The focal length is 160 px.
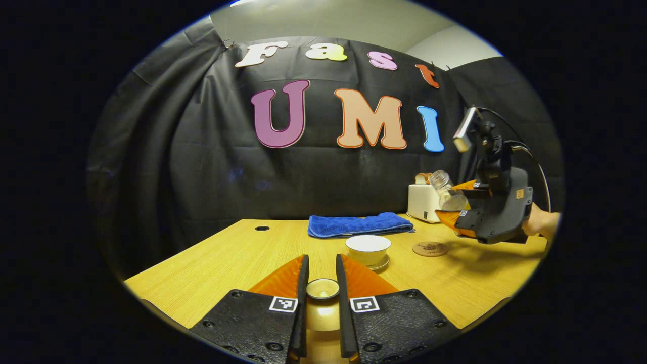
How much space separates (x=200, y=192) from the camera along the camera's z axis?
1.840 feet

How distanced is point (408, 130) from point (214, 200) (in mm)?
982

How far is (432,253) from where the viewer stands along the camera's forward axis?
0.283 m

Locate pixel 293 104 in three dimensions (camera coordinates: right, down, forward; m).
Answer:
(-0.110, -0.348, 0.530)

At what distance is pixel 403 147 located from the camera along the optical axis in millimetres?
675

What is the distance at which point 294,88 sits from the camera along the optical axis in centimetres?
50.8

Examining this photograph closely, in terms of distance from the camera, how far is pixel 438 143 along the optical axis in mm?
692

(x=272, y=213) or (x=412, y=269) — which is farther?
(x=272, y=213)

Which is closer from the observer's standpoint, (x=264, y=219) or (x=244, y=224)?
(x=244, y=224)

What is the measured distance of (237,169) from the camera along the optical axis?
0.641 metres

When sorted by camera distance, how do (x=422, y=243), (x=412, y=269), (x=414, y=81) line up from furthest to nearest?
(x=414, y=81), (x=422, y=243), (x=412, y=269)

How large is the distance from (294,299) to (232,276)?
24.6cm

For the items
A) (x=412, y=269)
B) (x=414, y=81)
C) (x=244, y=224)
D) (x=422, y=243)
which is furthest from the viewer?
(x=414, y=81)

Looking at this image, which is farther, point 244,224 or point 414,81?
point 414,81

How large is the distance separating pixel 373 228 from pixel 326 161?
359mm

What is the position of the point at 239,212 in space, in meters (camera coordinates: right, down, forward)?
(-0.380, 0.137, 0.660)

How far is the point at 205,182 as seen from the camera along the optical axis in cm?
57.8

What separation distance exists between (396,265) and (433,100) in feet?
3.379

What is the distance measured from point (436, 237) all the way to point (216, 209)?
85.3cm

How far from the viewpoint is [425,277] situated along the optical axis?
0.201 m

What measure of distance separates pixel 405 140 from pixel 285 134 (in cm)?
55.1

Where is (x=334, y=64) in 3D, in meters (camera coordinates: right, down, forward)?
(0.061, -0.721, 0.621)

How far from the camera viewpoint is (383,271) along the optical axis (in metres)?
0.254
